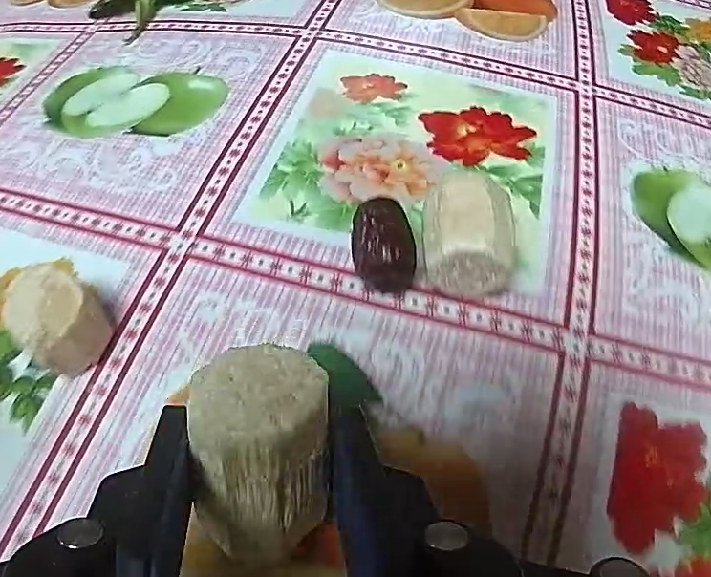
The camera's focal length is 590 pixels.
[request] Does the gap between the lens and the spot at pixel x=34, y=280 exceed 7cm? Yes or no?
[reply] Yes.
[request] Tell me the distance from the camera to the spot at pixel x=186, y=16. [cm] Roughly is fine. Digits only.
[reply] 26
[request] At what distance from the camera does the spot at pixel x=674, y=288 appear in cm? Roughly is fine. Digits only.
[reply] 17
